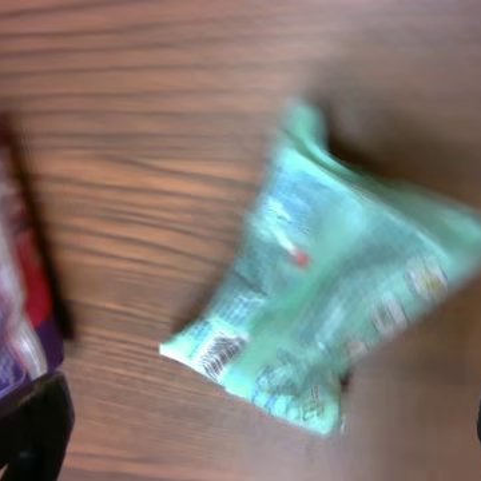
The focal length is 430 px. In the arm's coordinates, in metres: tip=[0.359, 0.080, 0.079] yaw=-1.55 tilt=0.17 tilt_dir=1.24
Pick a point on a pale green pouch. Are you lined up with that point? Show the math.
Pale green pouch: at (364, 247)
Where the gripper would land: (300, 277)
Offset right in the picture ≈ 0.020 m
Offset up in the picture ≈ 0.014 m
Picture right, in the arm's axes = (cos(yaw), sin(yaw)) = (cos(-1.55), sin(-1.55)) = (0.021, -1.000)
Picture up, in the arm's axes = (-sin(yaw), cos(yaw)) = (1.000, 0.021)
Move = offset right * picture right + offset up * picture up = 0.020 * (0.021, -1.000) + 0.014 * (1.000, 0.021) = (0.014, -0.020) m
New position = tip + move = (0.359, 0.080) + (0.014, -0.020) = (0.373, 0.060) m
Length of the move = sqrt(0.014^2 + (-0.020)^2) = 0.024 m
Lined up (within 0.02 m)? 0.024 >= 0.02, so no
